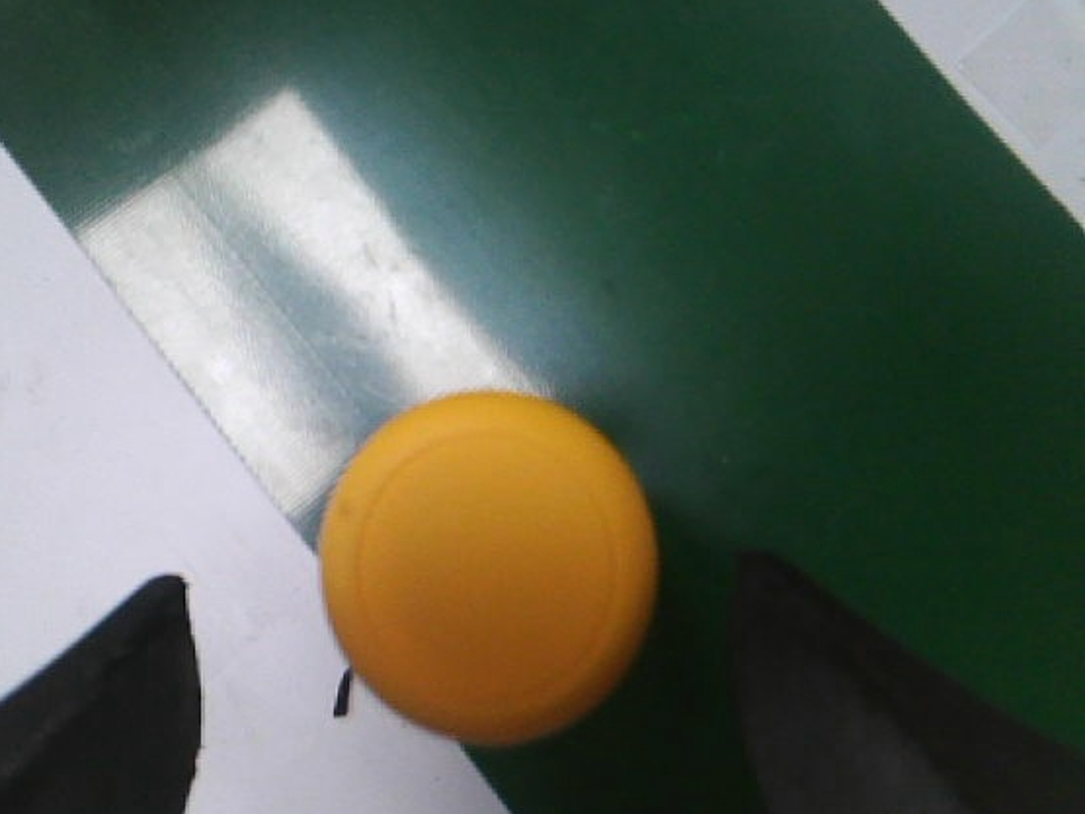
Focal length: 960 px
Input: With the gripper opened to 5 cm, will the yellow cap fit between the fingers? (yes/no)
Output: yes
